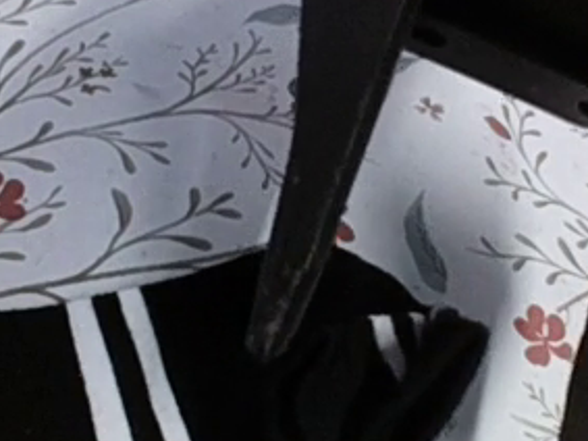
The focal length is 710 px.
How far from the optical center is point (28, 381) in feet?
0.358

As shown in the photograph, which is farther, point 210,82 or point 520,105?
point 520,105

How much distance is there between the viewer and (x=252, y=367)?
0.124 metres

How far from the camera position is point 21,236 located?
5.26 inches

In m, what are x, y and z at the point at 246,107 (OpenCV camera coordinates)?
(-0.012, -0.029, 0.182)

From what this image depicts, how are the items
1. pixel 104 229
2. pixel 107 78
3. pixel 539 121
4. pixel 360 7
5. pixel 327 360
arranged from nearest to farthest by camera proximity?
pixel 360 7
pixel 327 360
pixel 104 229
pixel 107 78
pixel 539 121

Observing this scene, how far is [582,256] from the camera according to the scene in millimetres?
194

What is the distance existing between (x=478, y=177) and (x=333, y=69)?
113 mm

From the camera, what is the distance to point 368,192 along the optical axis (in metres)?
0.178

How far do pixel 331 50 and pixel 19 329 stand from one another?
70mm

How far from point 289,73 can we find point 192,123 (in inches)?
1.60

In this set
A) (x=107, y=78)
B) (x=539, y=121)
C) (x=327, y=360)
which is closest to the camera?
(x=327, y=360)

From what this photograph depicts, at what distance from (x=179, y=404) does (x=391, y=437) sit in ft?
0.116

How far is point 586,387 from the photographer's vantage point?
0.352ft

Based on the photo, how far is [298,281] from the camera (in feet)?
0.333

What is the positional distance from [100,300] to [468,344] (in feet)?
0.220

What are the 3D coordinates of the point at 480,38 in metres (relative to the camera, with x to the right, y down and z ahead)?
(0.038, -0.037, 0.136)

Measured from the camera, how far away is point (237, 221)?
157mm

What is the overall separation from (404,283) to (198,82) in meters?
0.074

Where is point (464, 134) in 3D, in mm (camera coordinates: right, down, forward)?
(52, -26, 211)

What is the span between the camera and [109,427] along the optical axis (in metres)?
0.108

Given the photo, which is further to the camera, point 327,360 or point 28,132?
point 28,132

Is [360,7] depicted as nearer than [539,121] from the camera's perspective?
Yes
